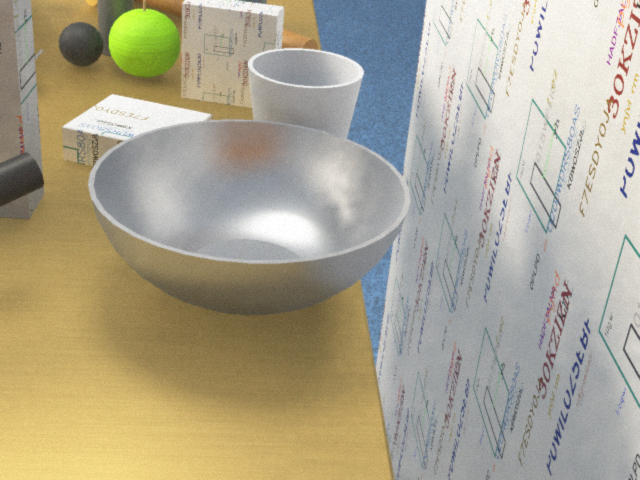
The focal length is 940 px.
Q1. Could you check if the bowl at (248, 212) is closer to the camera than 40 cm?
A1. no

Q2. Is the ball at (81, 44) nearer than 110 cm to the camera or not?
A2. yes

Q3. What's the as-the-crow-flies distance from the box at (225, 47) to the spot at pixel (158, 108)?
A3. approx. 10.0 cm

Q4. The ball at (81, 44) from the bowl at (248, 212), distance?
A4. approx. 31.9 cm

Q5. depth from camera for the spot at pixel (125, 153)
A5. approx. 57.5 cm

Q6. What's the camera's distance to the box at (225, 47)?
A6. approx. 78.8 cm

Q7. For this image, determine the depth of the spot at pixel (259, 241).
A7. approx. 60.3 cm

